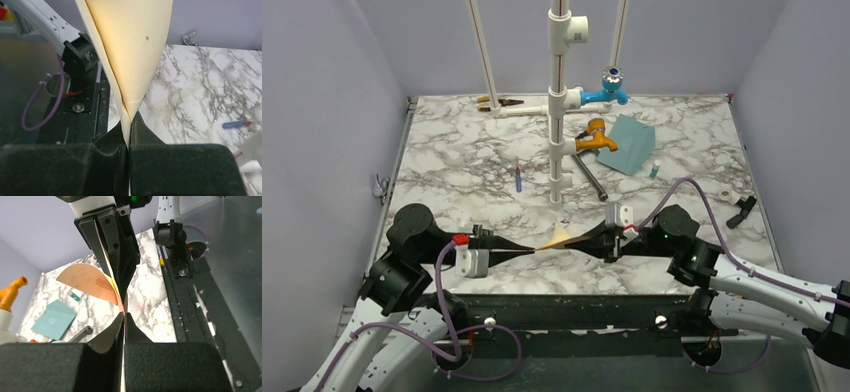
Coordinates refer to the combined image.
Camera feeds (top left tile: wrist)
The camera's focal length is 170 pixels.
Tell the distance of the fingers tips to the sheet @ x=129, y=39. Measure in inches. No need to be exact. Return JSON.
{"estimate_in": 3}
